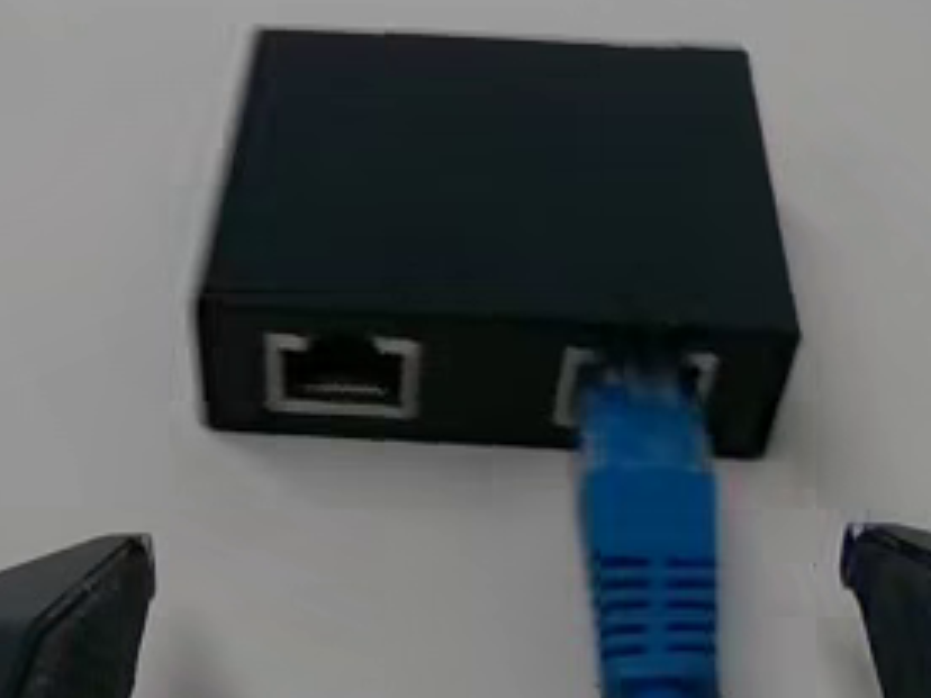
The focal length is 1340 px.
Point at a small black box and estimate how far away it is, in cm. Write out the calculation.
Position in the image: (463, 220)
Edge pixels: (217, 228), (783, 253)
Span in the image = sqrt((783 - 217)^2 + (253 - 228)^2) = 567 px
Physical span ≈ 5.3 cm
Depth = focal length * physical span / span in the image = 1340 * 5.3 / 567 = 12.5 cm
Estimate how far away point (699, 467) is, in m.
0.115
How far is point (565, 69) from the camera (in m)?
0.142
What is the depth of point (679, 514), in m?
0.113
